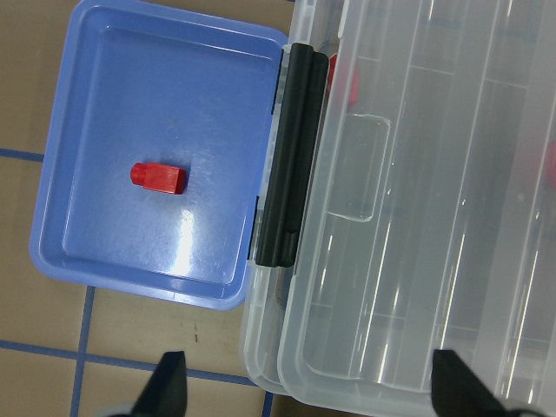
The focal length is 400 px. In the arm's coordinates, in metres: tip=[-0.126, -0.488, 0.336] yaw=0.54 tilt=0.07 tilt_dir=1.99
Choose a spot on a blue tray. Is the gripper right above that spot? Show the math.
Blue tray: at (162, 84)
Spot straight below the gripper: (288, 248)
Error right in the image ~ -0.151 m
Error up in the image ~ 0.201 m
Image right, in the arm's axes = (cos(yaw), sin(yaw)) = (cos(0.54), sin(0.54)) = (0.858, 0.514)
Image up, in the arm's axes = (-sin(yaw), cos(yaw)) = (-0.514, 0.858)
Move = error right * image right + error up * image up = -0.151 * (0.858, 0.514) + 0.201 * (-0.514, 0.858) = (-0.233, 0.095) m
New position = tip + move = (-0.126, -0.488) + (-0.233, 0.095) = (-0.359, -0.393) m
Length of the move = sqrt((-0.233)**2 + 0.095**2) = 0.252 m
Lined up (within 0.02 m)? 0.252 >= 0.02, so no
